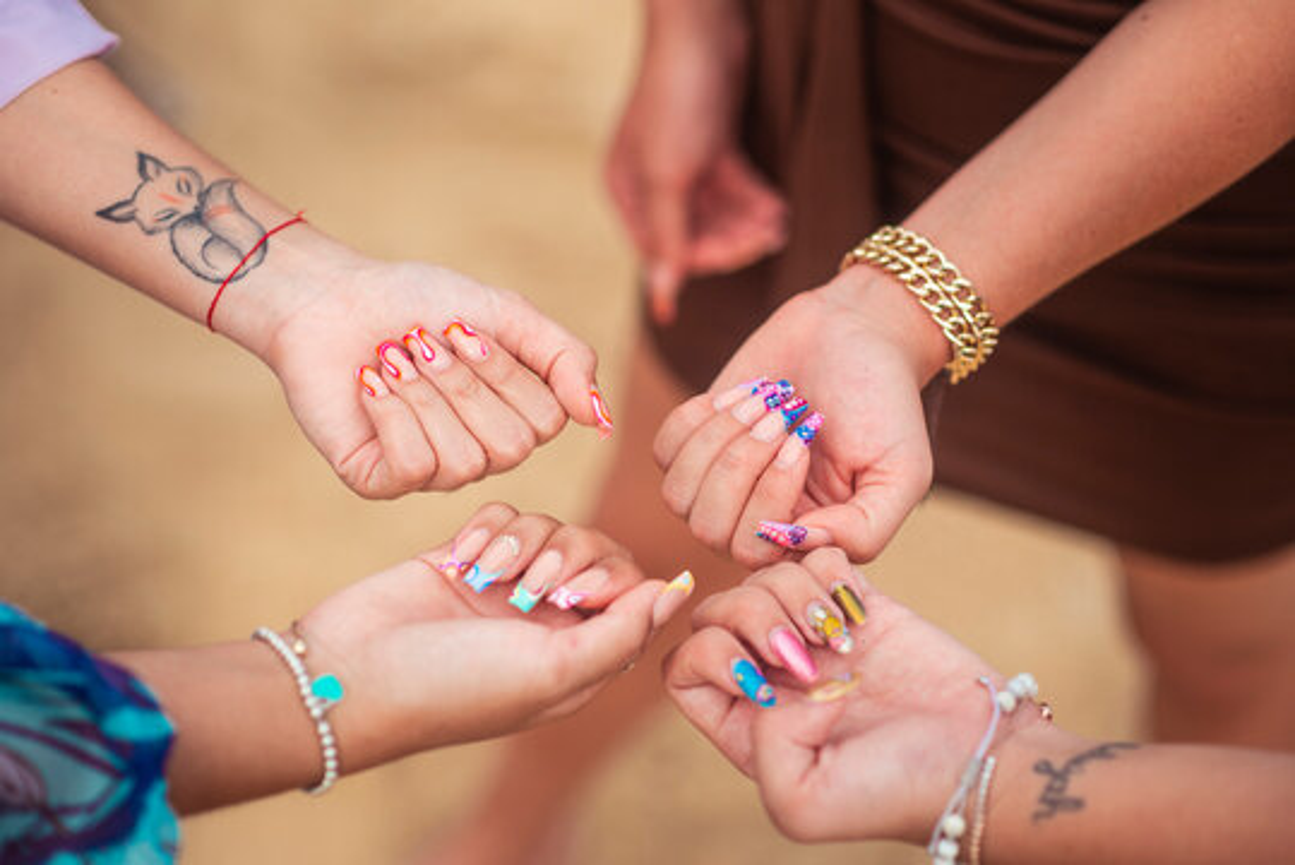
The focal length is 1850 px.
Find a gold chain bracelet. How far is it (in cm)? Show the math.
Position in the image: (933, 291)
Endpoints: (878, 229), (991, 354)
Size in pixels = sqrt((991 - 878)^2 + (354 - 229)^2) = 169 px
Actual size ≈ 6.1 cm
Distance from the camera = focal length * actual size / size in pixels = 1850 * 6.1 / 169 = 66.8 cm
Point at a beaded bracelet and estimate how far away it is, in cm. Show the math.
Position in the image: (311, 700)
Endpoints: (294, 623), (337, 777)
Size in pixels = sqrt((337 - 294)^2 + (777 - 623)^2) = 160 px
Actual size ≈ 5.3 cm
Distance from the camera = focal length * actual size / size in pixels = 1850 * 5.3 / 160 = 61.3 cm
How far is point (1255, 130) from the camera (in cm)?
63.6
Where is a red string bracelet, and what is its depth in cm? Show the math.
Position in the image: (246, 263)
Endpoints: (207, 327), (299, 212)
Size in pixels = sqrt((299 - 207)^2 + (327 - 212)^2) = 147 px
Actual size ≈ 5.4 cm
Distance from the camera = focal length * actual size / size in pixels = 1850 * 5.4 / 147 = 68.0 cm
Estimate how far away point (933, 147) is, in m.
0.766
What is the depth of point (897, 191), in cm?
79.1
